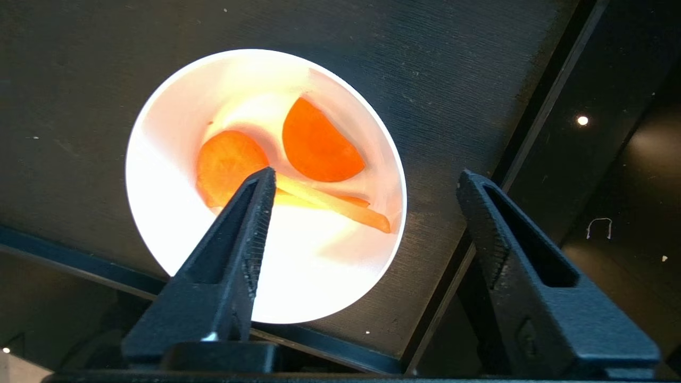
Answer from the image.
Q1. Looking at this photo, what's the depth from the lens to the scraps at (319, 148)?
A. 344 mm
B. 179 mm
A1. B

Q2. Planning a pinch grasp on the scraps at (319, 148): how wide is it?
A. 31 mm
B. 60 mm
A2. A

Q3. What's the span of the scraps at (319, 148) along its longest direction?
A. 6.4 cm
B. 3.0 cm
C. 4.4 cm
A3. C

